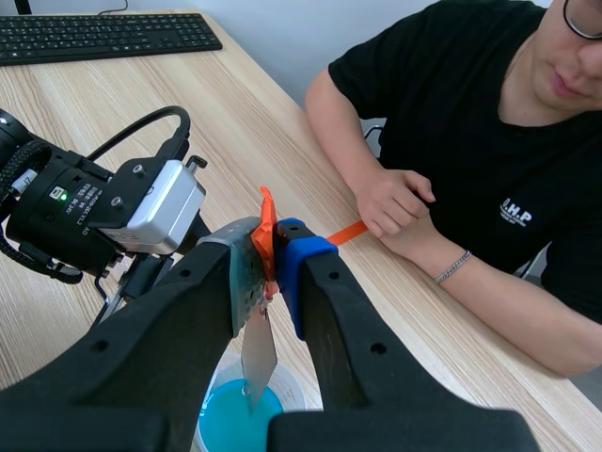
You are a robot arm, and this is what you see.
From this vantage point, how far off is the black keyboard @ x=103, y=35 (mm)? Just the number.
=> 660
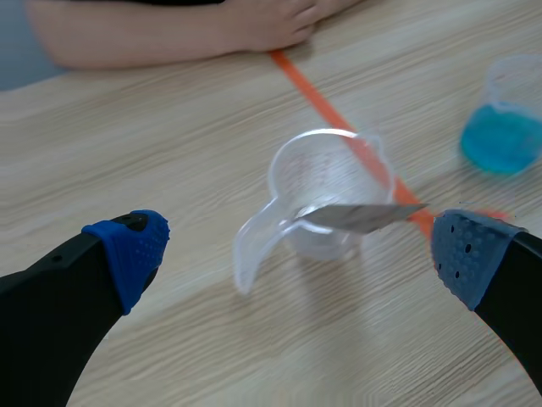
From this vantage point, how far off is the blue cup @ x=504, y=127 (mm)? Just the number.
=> 312
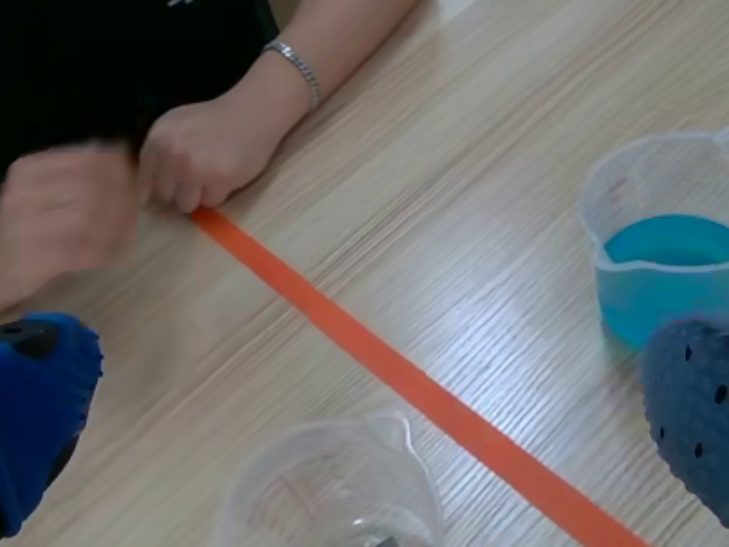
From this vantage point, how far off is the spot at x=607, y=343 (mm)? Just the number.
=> 397
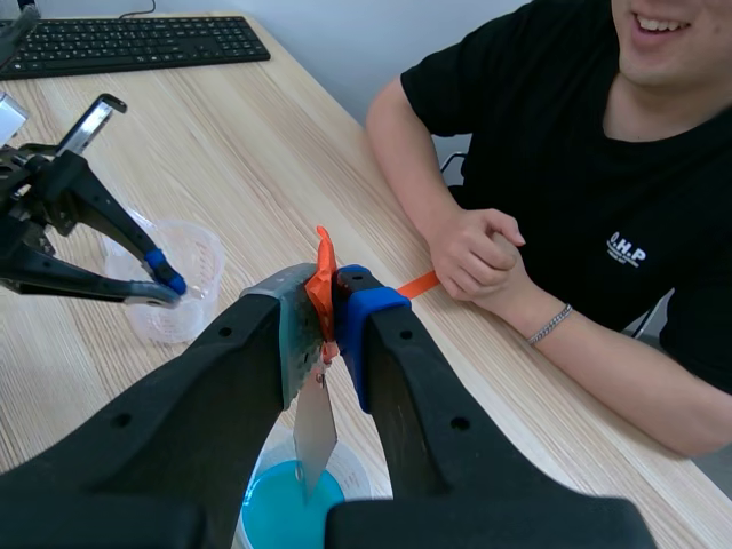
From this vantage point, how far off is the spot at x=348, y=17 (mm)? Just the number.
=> 825
